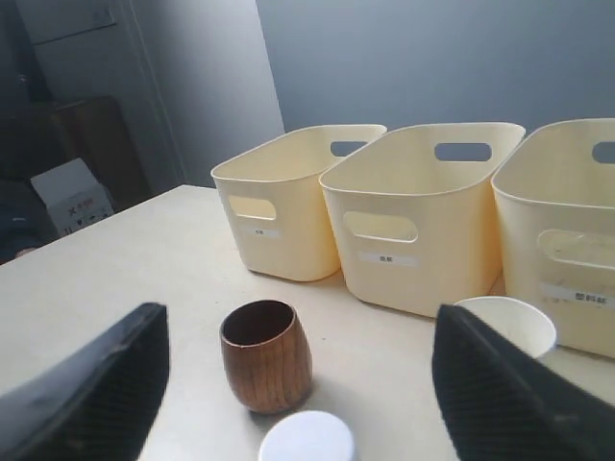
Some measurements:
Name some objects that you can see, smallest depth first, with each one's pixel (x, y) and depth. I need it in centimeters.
- white cup: [304, 435]; 18.9 cm
- cream plastic bin: [597, 208]; 34.3 cm
- white cup: [517, 321]; 35.9 cm
- brown wooden cup: [266, 353]; 37.4 cm
- cream plastic bin: [271, 195]; 54.5 cm
- cream plastic bin: [414, 157]; 65.8 cm
- white box: [73, 199]; 166.9 cm
- brown cardboard box: [94, 131]; 191.7 cm

